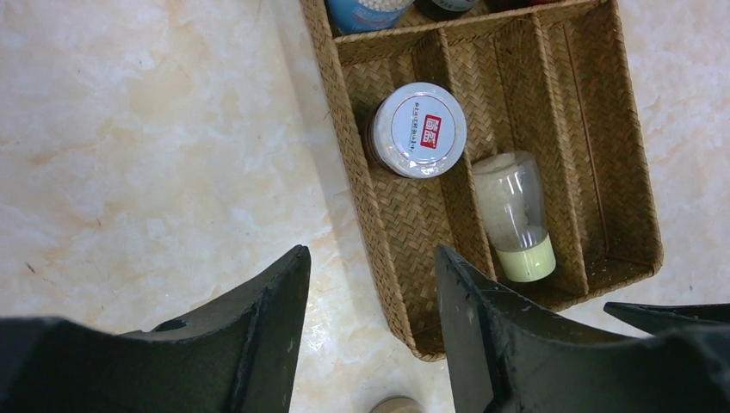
> What does the white-lidded jar near (414, 139) measure across?
A. 6 cm
B. 20 cm
C. 11 cm
A
> Which of the white-lidded jar near (414, 139) and the brown tray is the camera farther from?
A. the brown tray
B. the white-lidded jar
A
